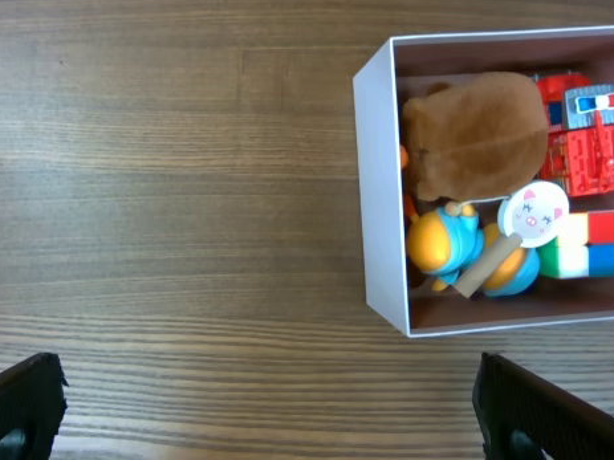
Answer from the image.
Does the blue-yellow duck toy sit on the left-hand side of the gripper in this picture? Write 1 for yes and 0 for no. 0
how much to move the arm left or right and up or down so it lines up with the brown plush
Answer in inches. Right: 5.4 inches, up: 0.1 inches
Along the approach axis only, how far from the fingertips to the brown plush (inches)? Approx. 8.5 inches
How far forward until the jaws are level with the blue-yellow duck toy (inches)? Approx. 8.1 inches
